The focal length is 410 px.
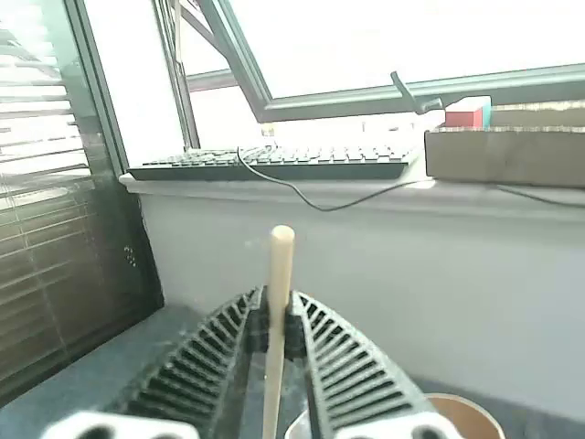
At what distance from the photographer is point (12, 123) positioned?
596mm

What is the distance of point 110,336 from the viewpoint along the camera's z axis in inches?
29.05

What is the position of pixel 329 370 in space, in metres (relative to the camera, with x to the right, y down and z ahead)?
(0.006, 0.034, 0.094)

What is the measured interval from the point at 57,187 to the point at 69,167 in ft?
0.125

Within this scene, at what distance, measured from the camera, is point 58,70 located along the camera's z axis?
0.640m

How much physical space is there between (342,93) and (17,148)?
0.573 metres

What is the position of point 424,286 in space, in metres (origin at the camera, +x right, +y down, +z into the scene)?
(0.147, 0.081, 0.499)

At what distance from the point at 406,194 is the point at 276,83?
1.920 ft

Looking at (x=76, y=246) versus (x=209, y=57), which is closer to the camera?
(x=76, y=246)

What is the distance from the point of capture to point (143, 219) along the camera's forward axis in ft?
2.496

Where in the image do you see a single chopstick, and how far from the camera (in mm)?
(281, 261), 117 mm

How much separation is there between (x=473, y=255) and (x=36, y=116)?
0.641 m

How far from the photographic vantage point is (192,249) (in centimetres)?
71.8

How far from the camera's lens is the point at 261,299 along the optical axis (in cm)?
12.3

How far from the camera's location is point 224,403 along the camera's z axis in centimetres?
8.4

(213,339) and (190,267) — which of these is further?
(190,267)

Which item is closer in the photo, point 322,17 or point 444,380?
point 444,380

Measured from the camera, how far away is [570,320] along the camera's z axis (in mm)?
423
